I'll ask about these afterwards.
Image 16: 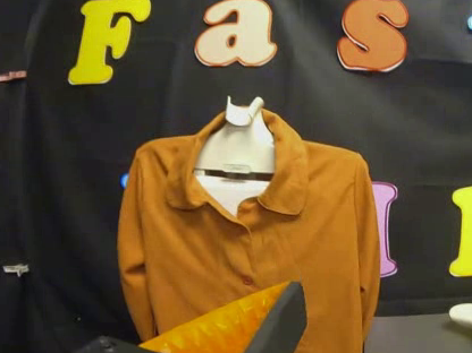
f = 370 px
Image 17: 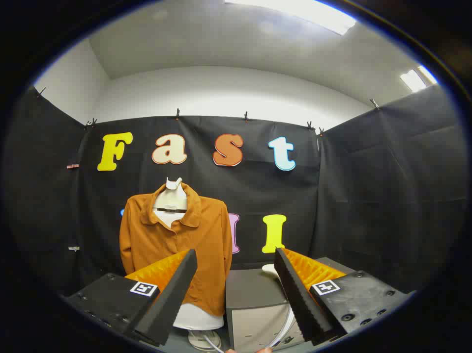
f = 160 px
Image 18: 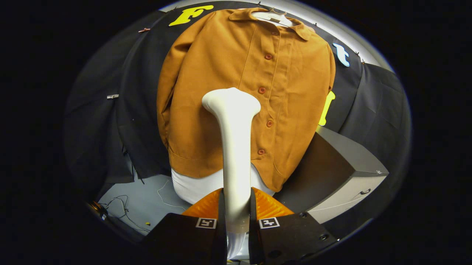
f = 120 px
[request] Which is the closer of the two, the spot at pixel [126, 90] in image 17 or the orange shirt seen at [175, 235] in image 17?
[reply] The orange shirt seen at [175, 235] in image 17 is closer to the camera.
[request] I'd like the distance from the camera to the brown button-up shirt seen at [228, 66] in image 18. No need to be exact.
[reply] About 21 cm from the camera.
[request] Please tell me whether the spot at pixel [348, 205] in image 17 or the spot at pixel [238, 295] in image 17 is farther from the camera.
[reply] The spot at pixel [348, 205] in image 17 is more distant.
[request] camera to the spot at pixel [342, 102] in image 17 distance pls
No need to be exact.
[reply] 169 cm or so.
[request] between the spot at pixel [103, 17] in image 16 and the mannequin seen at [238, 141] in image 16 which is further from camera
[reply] The spot at pixel [103, 17] in image 16, by depth.
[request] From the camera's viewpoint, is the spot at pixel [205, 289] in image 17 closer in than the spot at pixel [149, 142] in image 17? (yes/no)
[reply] Yes.
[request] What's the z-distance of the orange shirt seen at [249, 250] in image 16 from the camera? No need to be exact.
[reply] About 58 cm from the camera.
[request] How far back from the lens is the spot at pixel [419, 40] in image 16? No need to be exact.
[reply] It's 84 cm away.
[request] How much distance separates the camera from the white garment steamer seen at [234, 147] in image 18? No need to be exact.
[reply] It's about 12 cm away.
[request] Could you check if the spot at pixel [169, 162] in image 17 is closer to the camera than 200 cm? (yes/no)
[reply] Yes.
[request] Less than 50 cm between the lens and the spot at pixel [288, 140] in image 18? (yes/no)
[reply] Yes.
